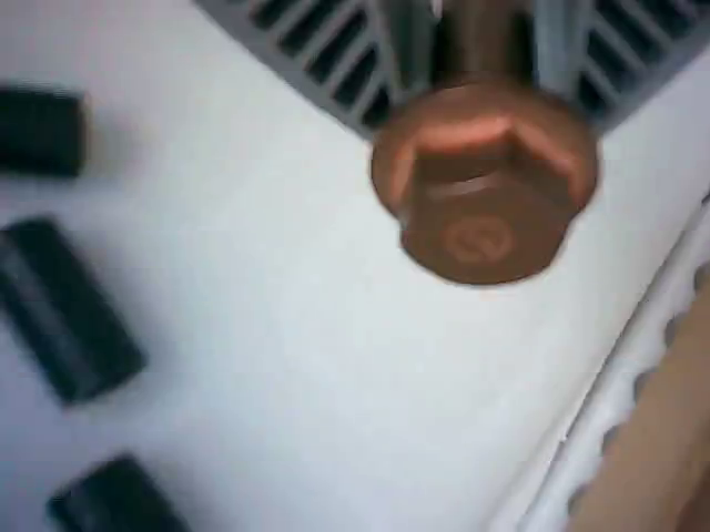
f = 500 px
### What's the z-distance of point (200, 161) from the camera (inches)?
9.1in.

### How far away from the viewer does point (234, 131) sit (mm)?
225mm.

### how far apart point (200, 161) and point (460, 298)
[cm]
13.4cm.

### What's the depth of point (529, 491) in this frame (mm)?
242mm.

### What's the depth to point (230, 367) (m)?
0.252m.

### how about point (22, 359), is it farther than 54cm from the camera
No.

